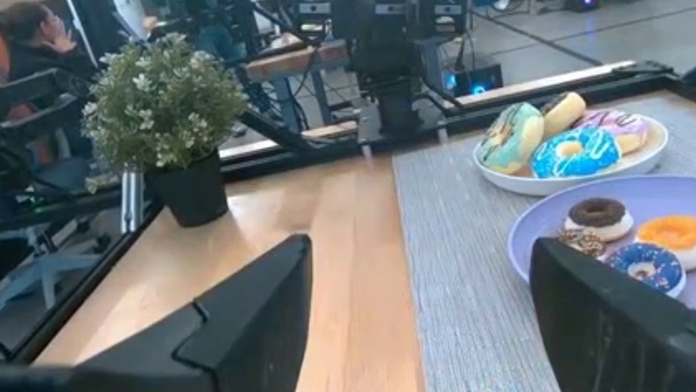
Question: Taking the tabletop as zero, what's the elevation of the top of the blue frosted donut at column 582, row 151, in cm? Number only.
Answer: 3.9

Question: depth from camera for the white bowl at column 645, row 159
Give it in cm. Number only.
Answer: 49.9

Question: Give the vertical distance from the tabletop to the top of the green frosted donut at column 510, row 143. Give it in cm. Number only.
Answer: 6.0

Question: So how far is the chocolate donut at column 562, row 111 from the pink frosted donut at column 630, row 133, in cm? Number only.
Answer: 7.2

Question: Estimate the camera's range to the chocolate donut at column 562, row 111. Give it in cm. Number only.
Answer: 58.1

